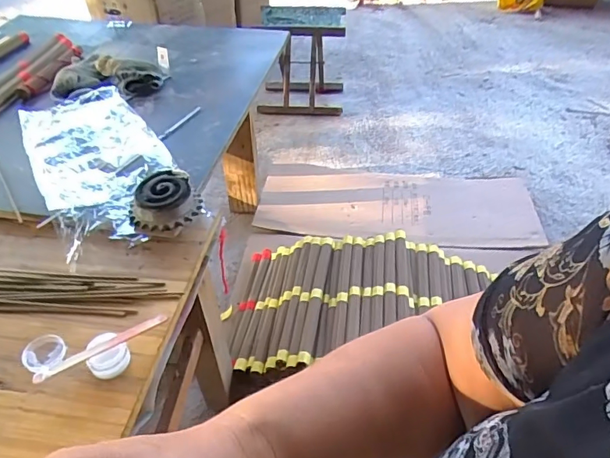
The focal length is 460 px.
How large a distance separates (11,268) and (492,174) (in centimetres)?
122.1

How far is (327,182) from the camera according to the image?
1.308 m

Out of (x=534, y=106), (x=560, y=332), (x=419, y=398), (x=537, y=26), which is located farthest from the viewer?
(x=537, y=26)

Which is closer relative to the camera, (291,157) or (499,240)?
(499,240)

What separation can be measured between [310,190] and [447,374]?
1007 mm

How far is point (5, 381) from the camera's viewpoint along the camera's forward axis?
43.3cm

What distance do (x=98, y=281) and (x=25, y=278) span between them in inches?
3.29

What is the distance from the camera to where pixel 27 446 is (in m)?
0.387

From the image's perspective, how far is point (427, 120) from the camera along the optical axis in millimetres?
1563

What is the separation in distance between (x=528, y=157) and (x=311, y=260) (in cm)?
84.1

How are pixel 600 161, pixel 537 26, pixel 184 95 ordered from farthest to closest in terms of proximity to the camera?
1. pixel 537 26
2. pixel 600 161
3. pixel 184 95

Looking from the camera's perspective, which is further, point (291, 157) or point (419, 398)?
point (291, 157)

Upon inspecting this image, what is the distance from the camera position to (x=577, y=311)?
0.211 metres

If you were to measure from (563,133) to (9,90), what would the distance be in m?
1.527

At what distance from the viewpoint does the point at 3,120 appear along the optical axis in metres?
0.752

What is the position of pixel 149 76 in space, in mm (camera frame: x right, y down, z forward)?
(-278, -273, 822)

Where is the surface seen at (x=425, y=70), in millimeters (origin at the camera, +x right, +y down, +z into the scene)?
(487, -638, 1865)

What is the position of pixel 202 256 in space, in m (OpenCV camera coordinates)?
(-0.124, 0.033, 0.560)

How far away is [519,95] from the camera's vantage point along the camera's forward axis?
1684 mm

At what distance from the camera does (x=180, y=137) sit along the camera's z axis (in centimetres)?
70.9

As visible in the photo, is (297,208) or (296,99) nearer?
(297,208)

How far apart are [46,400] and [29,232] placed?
0.243 metres

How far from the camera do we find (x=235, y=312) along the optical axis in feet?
3.224
